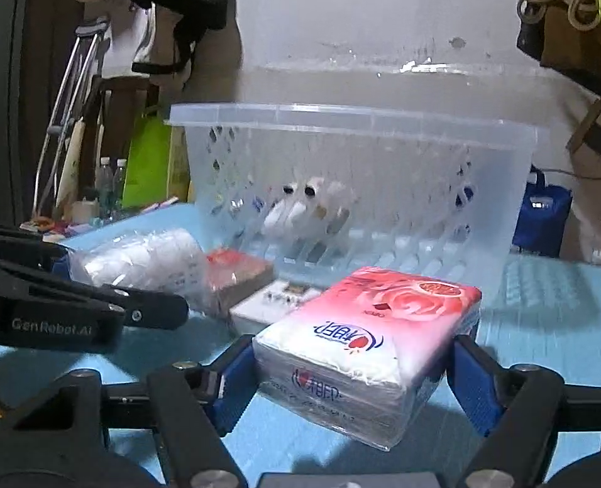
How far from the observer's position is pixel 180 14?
1.171 meters

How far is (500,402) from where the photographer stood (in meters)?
0.086

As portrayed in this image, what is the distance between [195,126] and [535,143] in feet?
0.769

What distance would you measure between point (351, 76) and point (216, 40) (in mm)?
463

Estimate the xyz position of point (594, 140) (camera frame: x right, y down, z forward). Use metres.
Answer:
(0.630, -0.224, 0.853)

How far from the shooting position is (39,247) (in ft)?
0.749

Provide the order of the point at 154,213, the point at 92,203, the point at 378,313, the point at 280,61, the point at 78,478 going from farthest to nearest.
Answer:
the point at 92,203 → the point at 280,61 → the point at 154,213 → the point at 378,313 → the point at 78,478

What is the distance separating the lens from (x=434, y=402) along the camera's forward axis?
20.7cm

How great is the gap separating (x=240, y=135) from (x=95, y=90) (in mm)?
1506

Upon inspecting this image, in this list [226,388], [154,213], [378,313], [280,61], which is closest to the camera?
[226,388]

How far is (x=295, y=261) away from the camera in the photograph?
34.2 cm

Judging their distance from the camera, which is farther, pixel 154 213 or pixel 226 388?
pixel 154 213

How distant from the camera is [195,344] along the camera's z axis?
0.260m

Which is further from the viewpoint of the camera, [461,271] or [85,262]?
[461,271]

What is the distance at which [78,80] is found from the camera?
157.5cm

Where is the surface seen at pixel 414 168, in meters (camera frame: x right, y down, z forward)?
(0.070, -0.047, 0.281)

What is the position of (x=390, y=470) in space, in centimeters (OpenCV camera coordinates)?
(3.3, 8.7, 16.3)

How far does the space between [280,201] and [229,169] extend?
0.046m

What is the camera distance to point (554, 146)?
3.045 feet

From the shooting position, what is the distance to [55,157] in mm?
1586

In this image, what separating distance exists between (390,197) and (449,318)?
175 mm

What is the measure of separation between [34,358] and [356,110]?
0.793ft

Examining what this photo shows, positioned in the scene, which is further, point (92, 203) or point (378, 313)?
point (92, 203)
